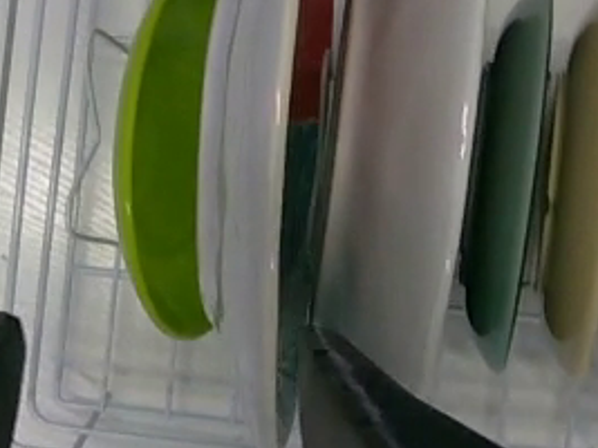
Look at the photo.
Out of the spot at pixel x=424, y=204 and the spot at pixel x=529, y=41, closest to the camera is the spot at pixel x=424, y=204.
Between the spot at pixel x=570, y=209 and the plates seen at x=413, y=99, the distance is 106 millimeters.
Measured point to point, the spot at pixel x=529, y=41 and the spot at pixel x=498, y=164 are 46 millimeters apart.
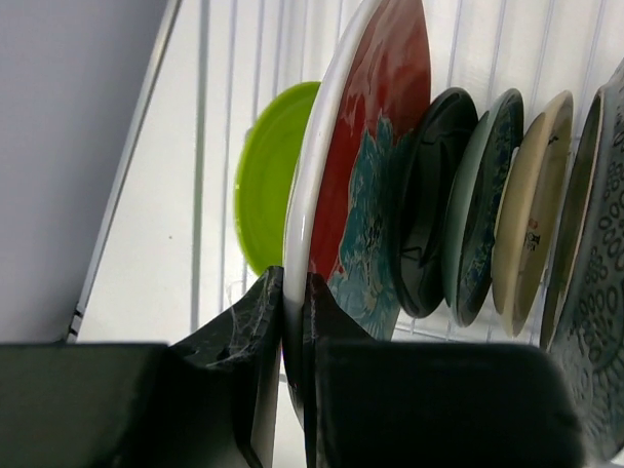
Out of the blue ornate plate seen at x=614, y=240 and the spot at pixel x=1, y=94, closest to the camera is the blue ornate plate seen at x=614, y=240.
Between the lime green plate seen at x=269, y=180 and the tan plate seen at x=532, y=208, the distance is 152 millimeters.
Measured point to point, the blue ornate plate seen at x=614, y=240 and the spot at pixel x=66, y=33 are 429 millimeters apart.
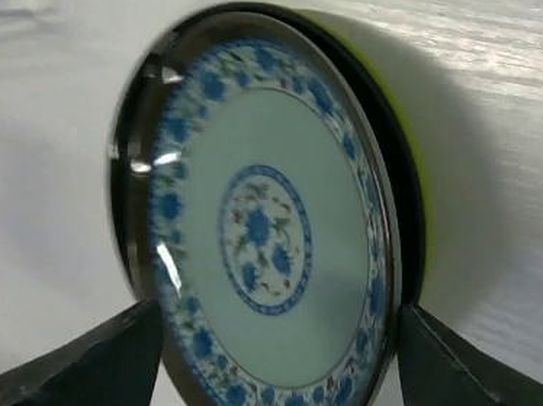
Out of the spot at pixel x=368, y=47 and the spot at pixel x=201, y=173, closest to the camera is the spot at pixel x=368, y=47.
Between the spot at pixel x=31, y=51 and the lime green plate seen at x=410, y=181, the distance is 237 millimeters.
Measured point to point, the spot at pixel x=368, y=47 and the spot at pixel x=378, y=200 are 66 millimeters apart.
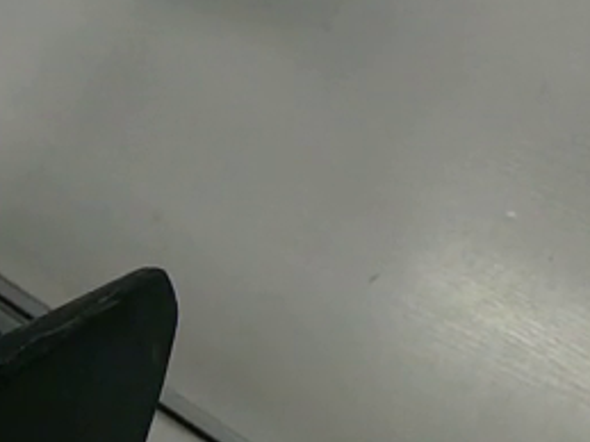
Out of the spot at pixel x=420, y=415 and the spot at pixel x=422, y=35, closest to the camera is the spot at pixel x=420, y=415.
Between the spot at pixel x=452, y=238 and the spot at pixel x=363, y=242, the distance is 54 millimeters.
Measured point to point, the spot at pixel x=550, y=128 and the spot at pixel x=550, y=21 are 68 millimeters apart.
